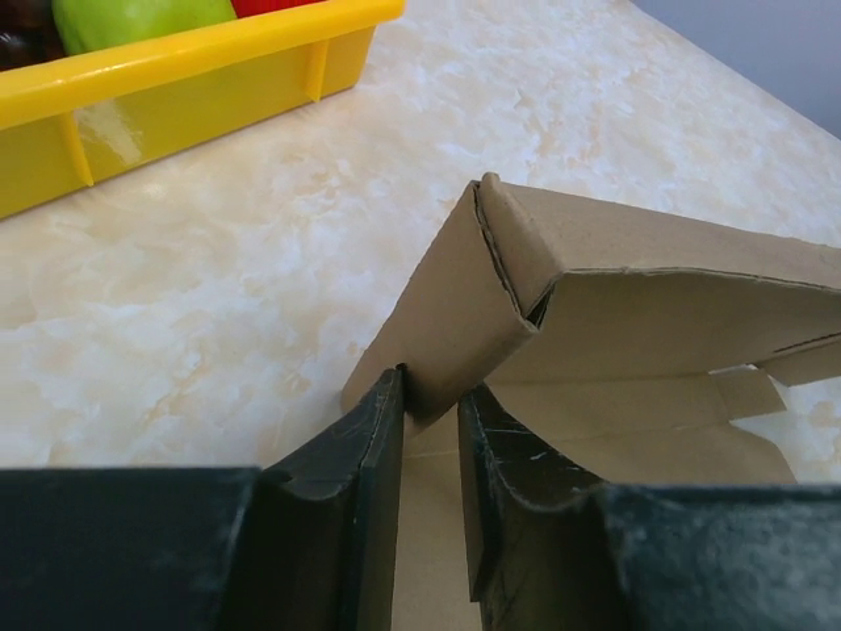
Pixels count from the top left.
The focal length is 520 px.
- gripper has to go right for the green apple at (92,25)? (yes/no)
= No
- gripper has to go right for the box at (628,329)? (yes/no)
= Yes
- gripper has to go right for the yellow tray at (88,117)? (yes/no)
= No
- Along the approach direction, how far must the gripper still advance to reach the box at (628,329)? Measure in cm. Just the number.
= 4.1
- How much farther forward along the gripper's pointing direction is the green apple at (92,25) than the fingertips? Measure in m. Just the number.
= 0.131
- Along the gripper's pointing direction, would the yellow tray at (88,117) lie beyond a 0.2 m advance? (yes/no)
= No
